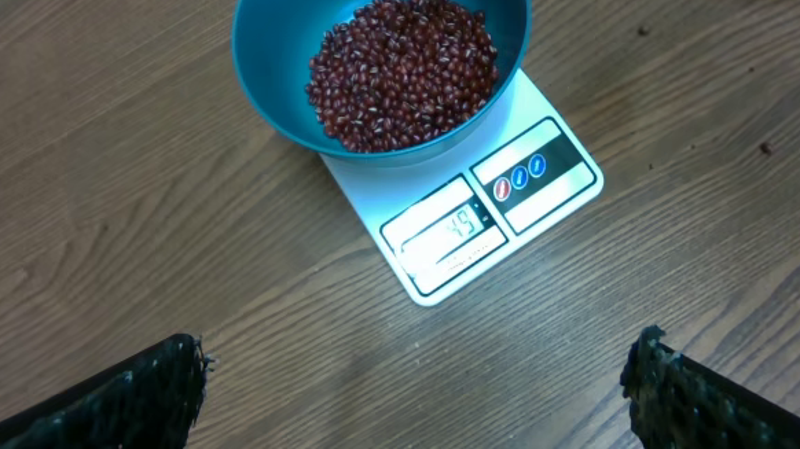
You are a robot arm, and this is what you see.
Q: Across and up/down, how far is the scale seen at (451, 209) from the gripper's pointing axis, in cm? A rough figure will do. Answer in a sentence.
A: To center the scale seen at (451, 209) on the tool axis, the gripper moves 2 centimeters right and 6 centimeters down.
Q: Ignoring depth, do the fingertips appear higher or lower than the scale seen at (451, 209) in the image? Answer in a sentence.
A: In the image, the fingertips appear lower than the scale seen at (451, 209).
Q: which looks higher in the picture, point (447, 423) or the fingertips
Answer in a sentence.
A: In the picture, the fingertips appear higher than point (447, 423).
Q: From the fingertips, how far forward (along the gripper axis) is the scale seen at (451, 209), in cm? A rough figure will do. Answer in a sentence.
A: The approach depth from the fingertips to the scale is about 20 centimeters.
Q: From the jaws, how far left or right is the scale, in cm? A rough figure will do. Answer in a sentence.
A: The off-center distance of the scale from the gripper centerline is 2 centimeters right.
